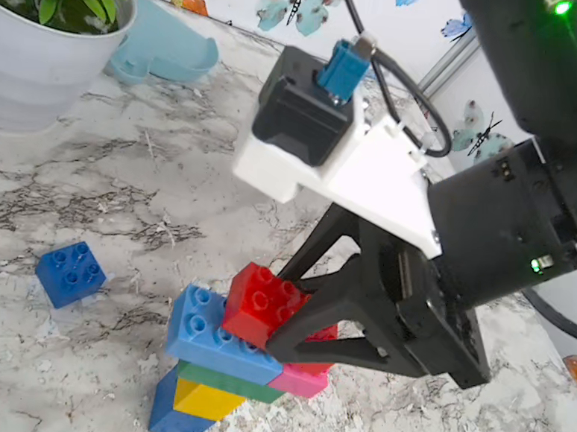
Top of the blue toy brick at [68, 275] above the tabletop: 24 millimetres
